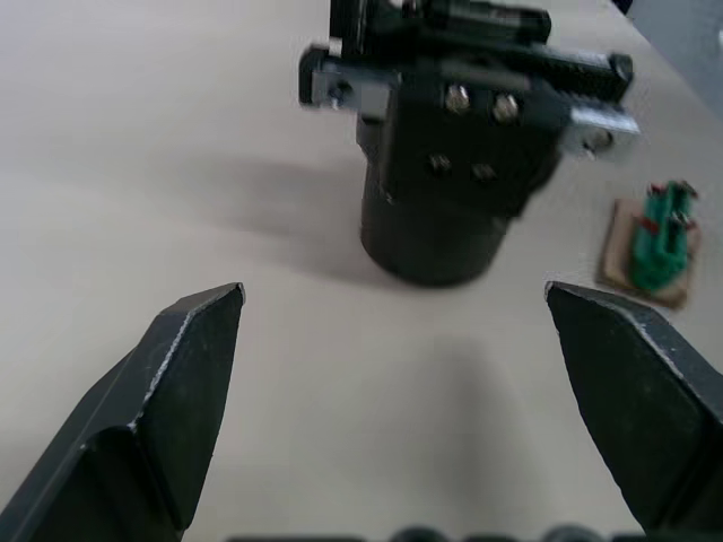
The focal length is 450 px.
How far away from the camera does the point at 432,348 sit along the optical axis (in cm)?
12.7

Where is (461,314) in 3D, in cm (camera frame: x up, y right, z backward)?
(-1.5, 3.1, -13.7)

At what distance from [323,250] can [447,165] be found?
64 mm

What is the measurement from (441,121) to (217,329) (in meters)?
0.058

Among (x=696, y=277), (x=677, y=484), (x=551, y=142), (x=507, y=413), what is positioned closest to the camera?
(x=677, y=484)

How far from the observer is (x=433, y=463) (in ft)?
0.343

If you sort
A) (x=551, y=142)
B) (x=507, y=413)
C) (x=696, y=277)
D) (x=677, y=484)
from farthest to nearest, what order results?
(x=696, y=277) → (x=507, y=413) → (x=551, y=142) → (x=677, y=484)

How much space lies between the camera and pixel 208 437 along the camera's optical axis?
3.00 inches

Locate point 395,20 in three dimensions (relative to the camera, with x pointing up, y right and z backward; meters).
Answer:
(0.054, 0.008, -0.099)

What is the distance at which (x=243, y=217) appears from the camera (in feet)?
0.506

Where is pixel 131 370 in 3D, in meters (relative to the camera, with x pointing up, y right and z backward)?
(-0.015, -0.032, -0.063)

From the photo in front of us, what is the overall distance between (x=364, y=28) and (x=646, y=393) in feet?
0.280

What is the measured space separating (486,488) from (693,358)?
5.5cm

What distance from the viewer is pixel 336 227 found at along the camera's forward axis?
0.156 metres

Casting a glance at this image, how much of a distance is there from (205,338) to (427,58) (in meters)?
0.078

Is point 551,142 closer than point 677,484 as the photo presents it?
No

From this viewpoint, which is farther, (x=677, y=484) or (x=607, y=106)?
(x=607, y=106)

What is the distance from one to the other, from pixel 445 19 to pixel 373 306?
0.258 feet

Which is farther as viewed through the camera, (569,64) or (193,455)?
(569,64)

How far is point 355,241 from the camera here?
0.153 meters

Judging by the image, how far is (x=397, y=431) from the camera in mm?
109

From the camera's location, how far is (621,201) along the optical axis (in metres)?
0.174

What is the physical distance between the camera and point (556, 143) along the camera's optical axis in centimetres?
9.0
